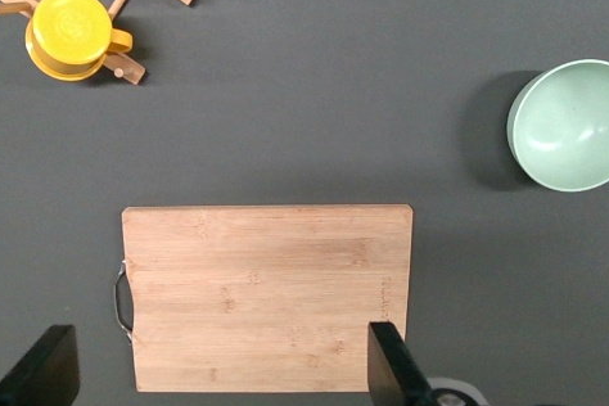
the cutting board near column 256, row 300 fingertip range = 17.2 in
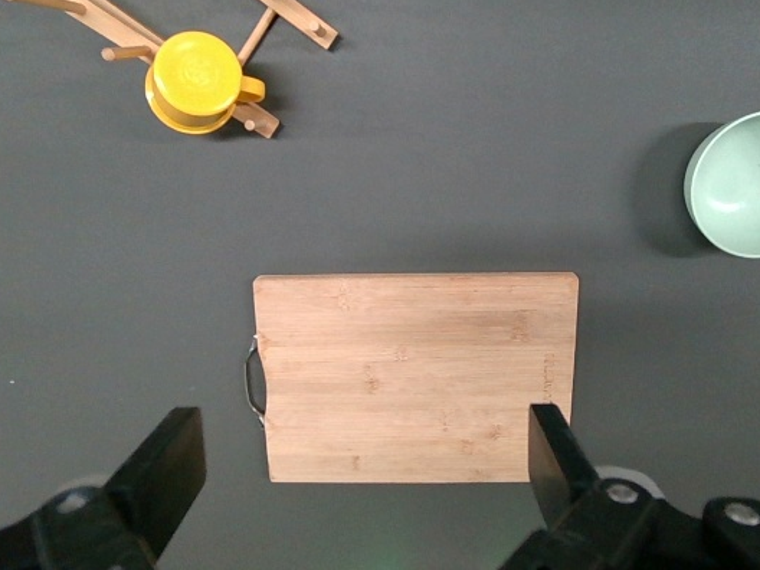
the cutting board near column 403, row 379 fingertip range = 17.2 in
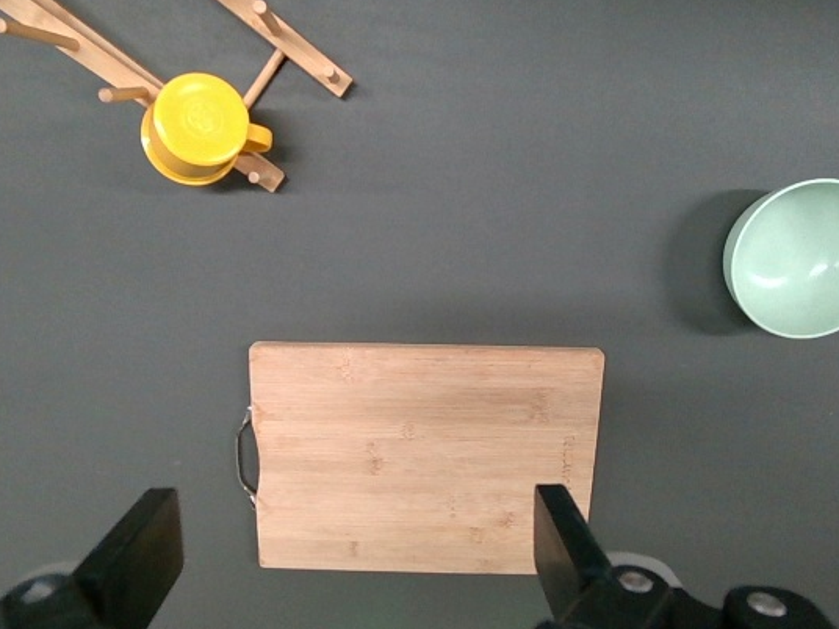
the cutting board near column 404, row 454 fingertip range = 17.1 in
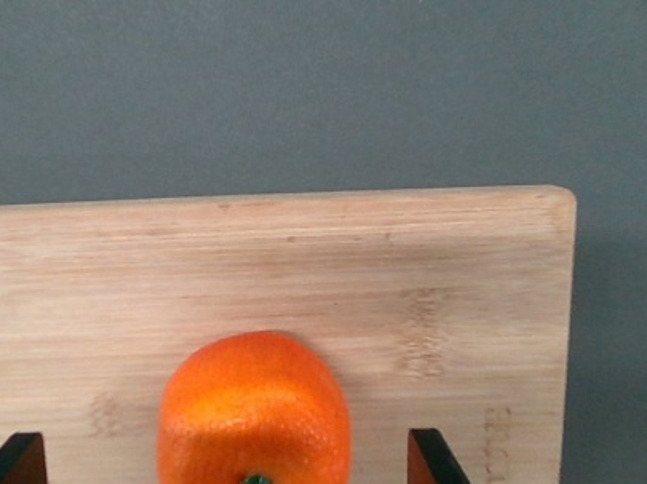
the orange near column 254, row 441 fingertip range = 1.0 in
